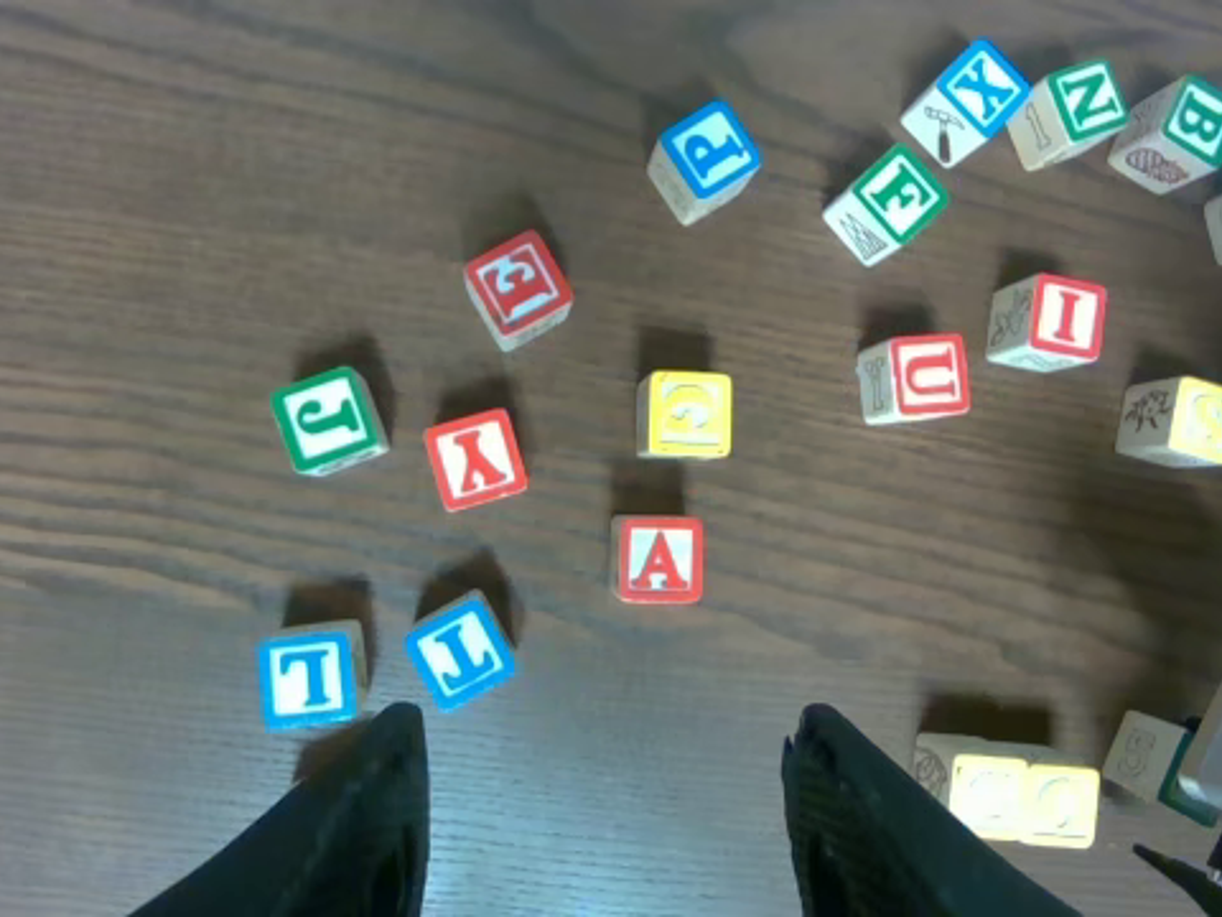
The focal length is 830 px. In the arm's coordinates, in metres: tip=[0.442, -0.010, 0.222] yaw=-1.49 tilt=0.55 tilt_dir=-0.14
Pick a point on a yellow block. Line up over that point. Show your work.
Yellow block: pixel (688, 396)
Where the gripper would land: (516, 592)
Offset right in the picture: about 0.059 m
Offset up in the picture: about 0.073 m
Picture right, in the arm's axes = (cos(yaw), sin(yaw)) = (cos(-1.49), sin(-1.49)) = (0.081, -0.997)
Picture up, in the arm's axes = (-sin(yaw), cos(yaw)) = (0.997, 0.081)
Move = offset right * picture right + offset up * picture up = 0.059 * (0.081, -0.997) + 0.073 * (0.997, 0.081) = (0.078, -0.053) m
Goal = tip + move = (0.442, -0.010) + (0.078, -0.053) = (0.520, -0.063) m
Length of the move = sqrt(0.078^2 + (-0.053)^2) = 0.094 m
Lined up before moving (within 0.02 m)? 0.094 >= 0.02, so no
